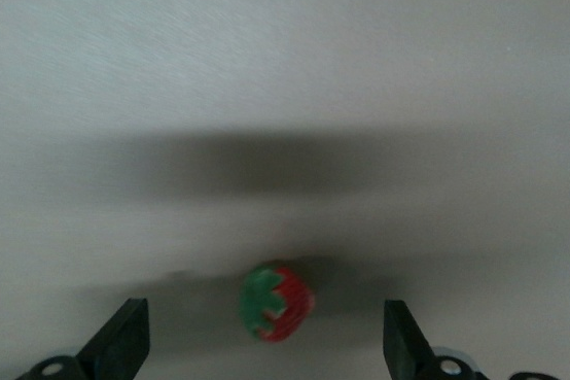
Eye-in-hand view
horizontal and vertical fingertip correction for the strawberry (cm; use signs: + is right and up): (0.4, 0.3)
